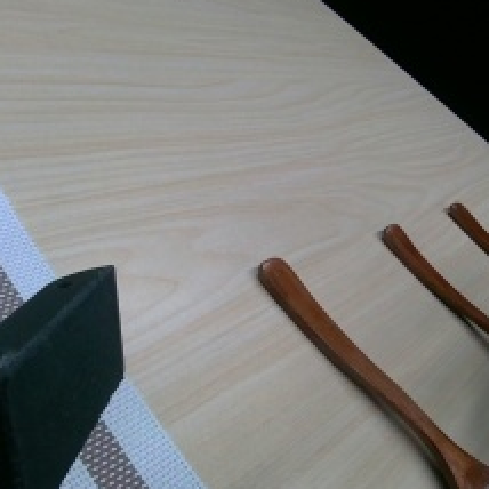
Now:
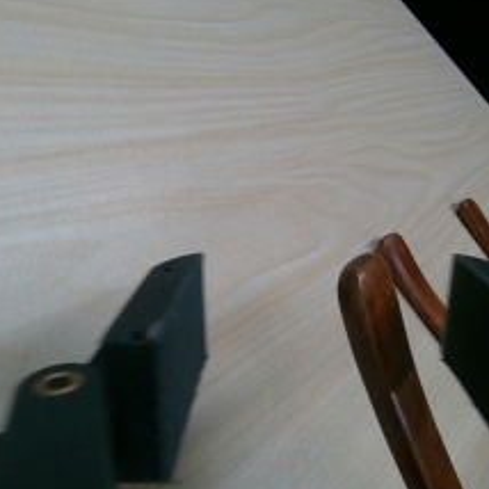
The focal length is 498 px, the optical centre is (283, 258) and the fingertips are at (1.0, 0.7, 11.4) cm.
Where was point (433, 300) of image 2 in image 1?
[427, 266]
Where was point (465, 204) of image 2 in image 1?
[454, 207]
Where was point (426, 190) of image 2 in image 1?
[422, 199]
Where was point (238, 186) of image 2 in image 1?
[281, 198]
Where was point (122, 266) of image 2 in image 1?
[218, 241]
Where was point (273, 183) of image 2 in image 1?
[304, 197]
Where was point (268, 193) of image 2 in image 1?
[301, 202]
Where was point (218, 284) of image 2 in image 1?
[275, 253]
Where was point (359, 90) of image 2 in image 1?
[363, 133]
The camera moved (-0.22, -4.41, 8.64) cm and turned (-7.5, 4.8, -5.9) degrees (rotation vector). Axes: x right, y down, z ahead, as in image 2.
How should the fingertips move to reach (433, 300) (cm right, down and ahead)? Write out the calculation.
Match in image 1: (427, 266)
Lens distortion: small
With the camera's turn undone = (427, 266) rotated by (7.5, -4.8, 5.9) degrees = (385, 214)
Disparity in y = 214 - 300 = -86 px
Pixels from centre = 214 - 258 = -44 px
Depth = (focal length * move down - pixels from centre * move ahead) / disparity = (498 * (-4.41) - (-44) * 8.64) / (-86) = (-2196.18 - (-380.16)) / (-86) = -1816.02 / (-86) = 21.1 cm
Right of the camera = (x - centre x) * depth / focal length = (433 - 283) * 21.1 / 498 = 6.4 cm
Down from the camera = (y - centre y) * depth / focal length = (300 - 258) * 21.1 / 498 = 1.8 cm
From the fingertips = (right, down, depth) - fingertips = (6.4, 1.8, 21.1) - (1.0, 0.7, 11.4) = (5.4, 1.1, 9.7) cm
Would closing now pinch that exact spot? no
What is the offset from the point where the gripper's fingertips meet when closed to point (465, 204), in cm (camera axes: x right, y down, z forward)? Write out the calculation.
Match in image 1: (454, 207)
Lens distortion: small
With the camera's turn undone = (454, 207) rotated by (7.5, -4.8, 5.9) degrees = (419, 158)
Disparity in x = 419 - 465 = -46 px
Pixels from centre = 419 - 283 = 136 px
Depth = (focal length * move right - pixels from centre * move ahead) / disparity = (498 * (-0.22) - 136 * 8.64) / (-46) = (-109.56 - 1175.04) / (-46) = -1284.6 / (-46) = 27.9 cm
Right of the camera = (x - centre x) * depth / focal length = (465 - 283) * 27.9 / 498 = 10.2 cm
Down from the camera = (y - centre y) * depth / focal length = (204 - 258) * 27.9 / 498 = -3.0 cm
From the fingertips = (right, down, depth) - fingertips = (10.2, -3.0, 27.9) - (1.0, 0.7, 11.4) = (9.2, -3.7, 16.5) cm
Would closing now pinch that exact spot? no
